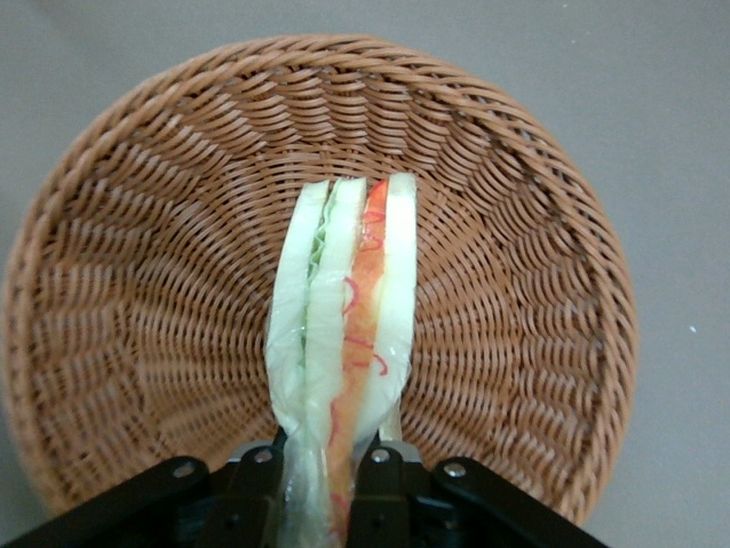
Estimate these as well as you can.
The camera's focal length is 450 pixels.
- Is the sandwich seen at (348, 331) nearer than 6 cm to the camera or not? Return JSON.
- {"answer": false}
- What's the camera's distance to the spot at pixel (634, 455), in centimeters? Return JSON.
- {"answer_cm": 26.2}
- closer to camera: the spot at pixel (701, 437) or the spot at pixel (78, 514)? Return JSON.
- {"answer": "spot at pixel (78, 514)"}
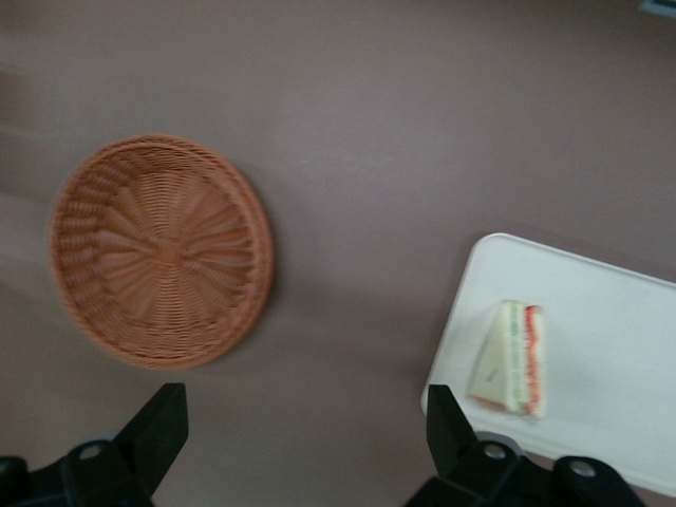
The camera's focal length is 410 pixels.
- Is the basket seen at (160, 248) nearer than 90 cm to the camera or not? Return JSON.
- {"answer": true}
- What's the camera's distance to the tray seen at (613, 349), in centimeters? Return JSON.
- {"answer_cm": 52.4}
